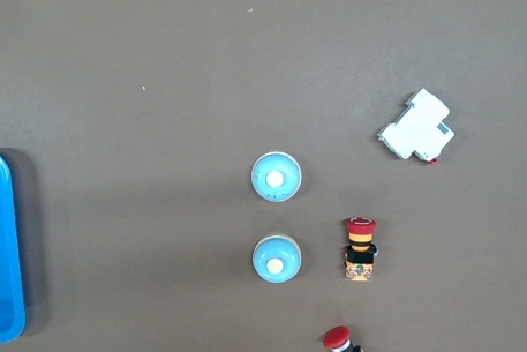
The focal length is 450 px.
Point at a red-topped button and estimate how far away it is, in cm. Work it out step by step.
Location: (337, 336)
Edge pixels: (323, 344), (349, 331)
Span in pixels = √((349 - 323)² + (344 - 331)²) = 29 px
Physical span ≈ 3.8 cm
Depth = focal length × physical span / span in pixels = 450 × 3.8 / 29 = 59.0 cm
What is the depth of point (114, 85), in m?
0.573
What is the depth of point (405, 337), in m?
0.605
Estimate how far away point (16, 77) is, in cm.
57.8
